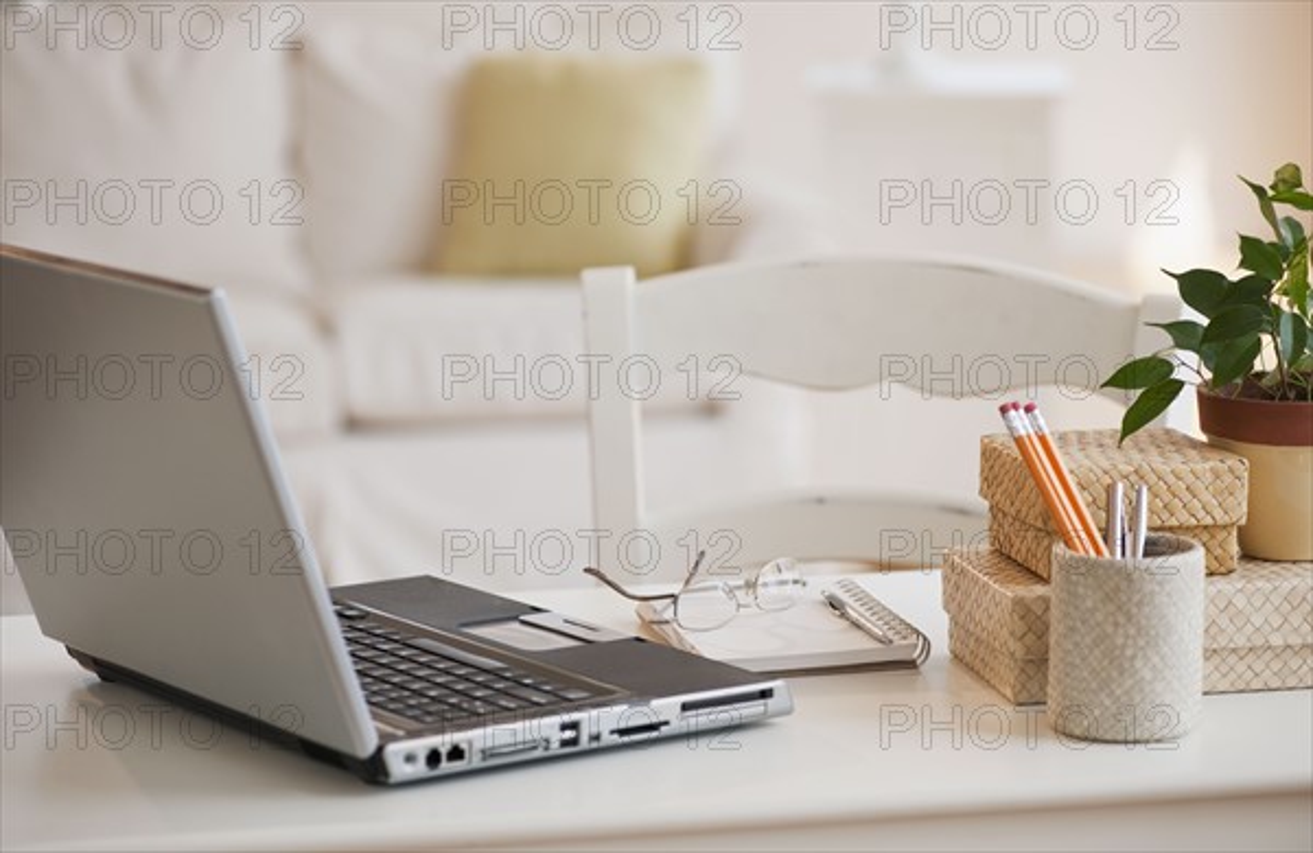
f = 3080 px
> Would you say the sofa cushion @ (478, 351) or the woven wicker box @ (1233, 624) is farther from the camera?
My answer is the sofa cushion.
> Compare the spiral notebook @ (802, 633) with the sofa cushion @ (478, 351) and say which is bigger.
The sofa cushion wins.
